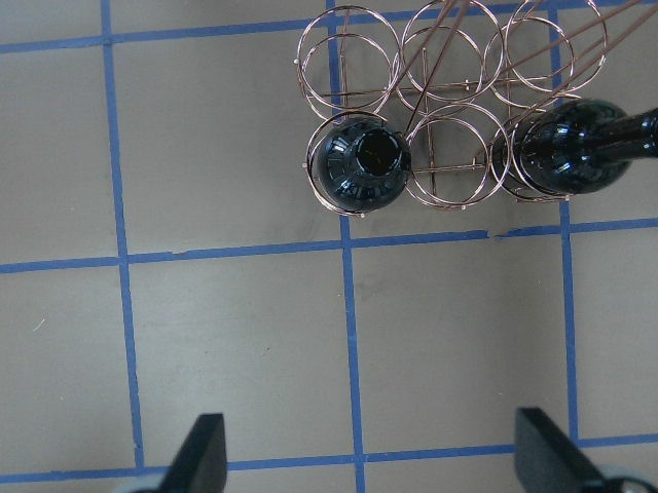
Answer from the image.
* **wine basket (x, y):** column 442, row 123
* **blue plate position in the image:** can't see any blue plate
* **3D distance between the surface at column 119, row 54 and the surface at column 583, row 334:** 59.1 centimetres
